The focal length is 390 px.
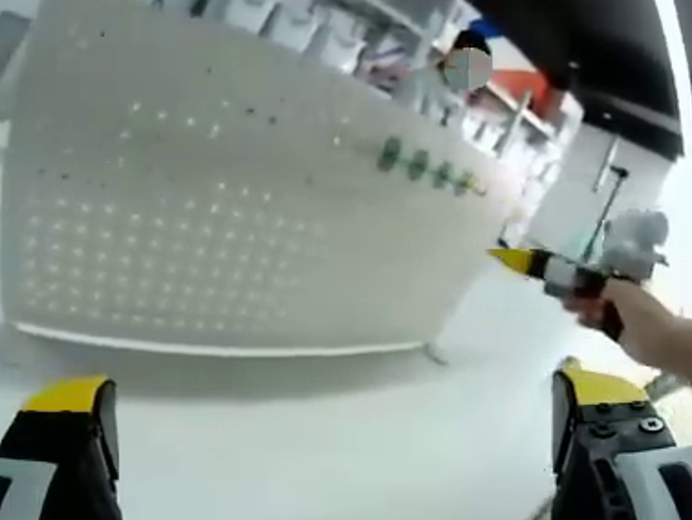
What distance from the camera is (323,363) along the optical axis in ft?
1.87

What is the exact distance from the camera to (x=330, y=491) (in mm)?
368

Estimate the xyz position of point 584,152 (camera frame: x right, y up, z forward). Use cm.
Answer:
(330.5, 133.0, 446.6)

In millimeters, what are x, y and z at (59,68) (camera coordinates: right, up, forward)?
(-238, 147, 227)

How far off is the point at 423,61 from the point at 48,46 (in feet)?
9.15

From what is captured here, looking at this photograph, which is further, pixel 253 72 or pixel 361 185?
pixel 361 185

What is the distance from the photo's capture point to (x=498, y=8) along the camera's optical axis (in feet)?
9.53

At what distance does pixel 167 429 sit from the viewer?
0.35 meters

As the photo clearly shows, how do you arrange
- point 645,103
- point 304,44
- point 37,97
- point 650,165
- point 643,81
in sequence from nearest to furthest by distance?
point 37,97, point 304,44, point 643,81, point 645,103, point 650,165

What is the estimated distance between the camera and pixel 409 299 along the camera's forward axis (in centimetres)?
62.8

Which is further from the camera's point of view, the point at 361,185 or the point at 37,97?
the point at 361,185

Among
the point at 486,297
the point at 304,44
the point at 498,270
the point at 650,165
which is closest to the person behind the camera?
the point at 486,297

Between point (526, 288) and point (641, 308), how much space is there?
4.104 feet

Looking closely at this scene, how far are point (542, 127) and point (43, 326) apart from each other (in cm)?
458.9

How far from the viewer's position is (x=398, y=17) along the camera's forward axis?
239.9cm

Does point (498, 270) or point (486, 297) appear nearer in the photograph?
point (486, 297)

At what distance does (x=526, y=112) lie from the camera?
351.9cm

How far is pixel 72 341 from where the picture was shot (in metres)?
0.36

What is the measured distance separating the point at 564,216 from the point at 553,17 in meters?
2.71

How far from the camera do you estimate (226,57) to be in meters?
0.30

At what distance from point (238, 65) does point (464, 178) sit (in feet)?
1.18

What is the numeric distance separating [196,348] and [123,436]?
17.0cm

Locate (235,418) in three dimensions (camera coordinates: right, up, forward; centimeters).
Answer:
(-12.2, -18.4, 40.6)
